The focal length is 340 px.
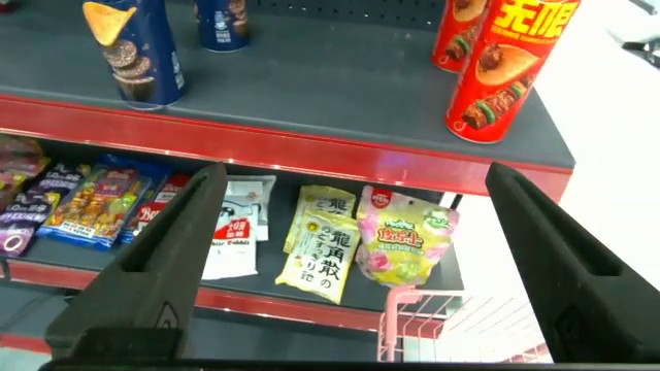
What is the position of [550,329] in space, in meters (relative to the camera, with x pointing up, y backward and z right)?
(-0.037, -0.086, 0.056)

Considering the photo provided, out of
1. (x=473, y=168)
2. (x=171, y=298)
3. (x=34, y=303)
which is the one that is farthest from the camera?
(x=34, y=303)

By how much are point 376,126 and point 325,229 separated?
0.41 meters

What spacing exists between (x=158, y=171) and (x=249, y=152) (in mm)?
558

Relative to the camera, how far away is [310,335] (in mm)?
924

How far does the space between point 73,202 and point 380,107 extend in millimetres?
711

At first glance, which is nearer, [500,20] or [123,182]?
[500,20]

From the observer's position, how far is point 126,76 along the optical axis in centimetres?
31.2

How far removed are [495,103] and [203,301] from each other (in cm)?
60.6

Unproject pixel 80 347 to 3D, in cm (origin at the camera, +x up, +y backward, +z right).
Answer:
(-2.9, -6.0, -4.5)

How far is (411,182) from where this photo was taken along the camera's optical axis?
0.36 m

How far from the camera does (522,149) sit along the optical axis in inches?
13.55

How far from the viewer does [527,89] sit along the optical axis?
30.5 cm

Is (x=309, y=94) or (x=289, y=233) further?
(x=289, y=233)

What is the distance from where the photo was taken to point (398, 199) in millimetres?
594

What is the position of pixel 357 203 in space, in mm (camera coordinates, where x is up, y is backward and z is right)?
(-42, -800, 63)

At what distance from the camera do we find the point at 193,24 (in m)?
0.49

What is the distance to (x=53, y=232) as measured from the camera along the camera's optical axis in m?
0.68

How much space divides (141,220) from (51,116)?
396mm

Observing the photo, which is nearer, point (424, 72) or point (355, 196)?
point (424, 72)

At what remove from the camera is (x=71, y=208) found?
2.325 feet

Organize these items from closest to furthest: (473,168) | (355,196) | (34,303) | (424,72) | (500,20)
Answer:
(500,20), (473,168), (424,72), (355,196), (34,303)

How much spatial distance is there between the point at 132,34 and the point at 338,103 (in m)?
0.20
